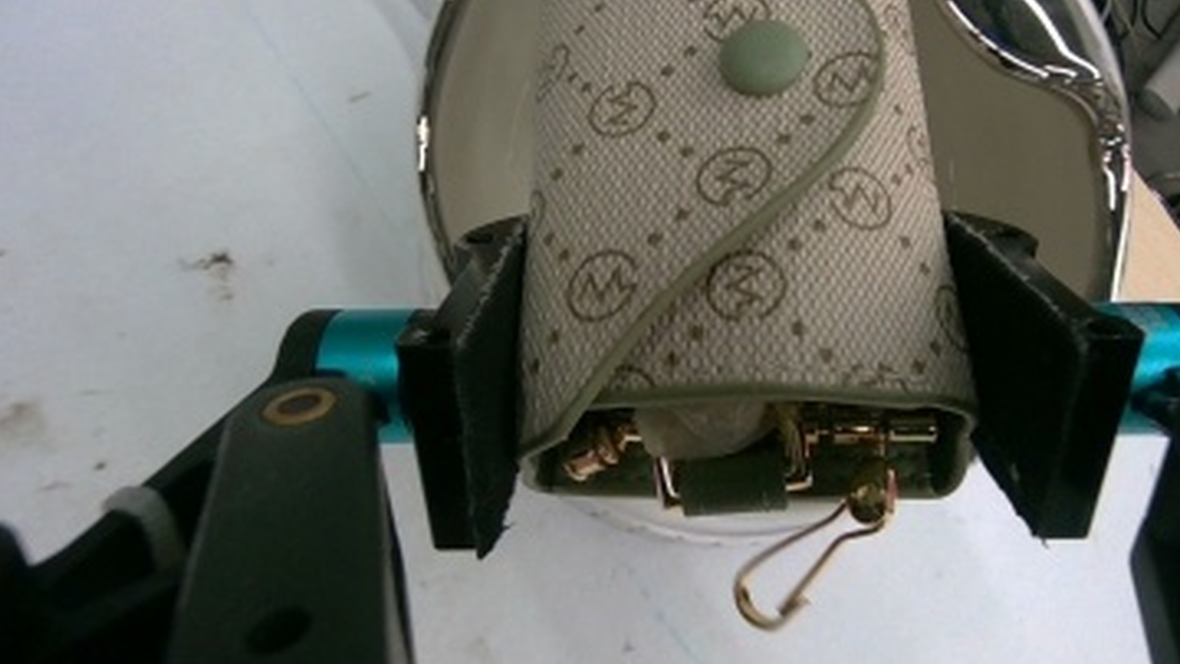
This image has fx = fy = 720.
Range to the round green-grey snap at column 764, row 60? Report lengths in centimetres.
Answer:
roughly 9.4 cm
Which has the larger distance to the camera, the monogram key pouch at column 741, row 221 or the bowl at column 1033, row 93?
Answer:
the bowl
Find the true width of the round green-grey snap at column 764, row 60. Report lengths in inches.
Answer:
roughly 0.5 in
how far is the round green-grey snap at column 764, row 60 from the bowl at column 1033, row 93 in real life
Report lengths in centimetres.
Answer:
roughly 5.4 cm
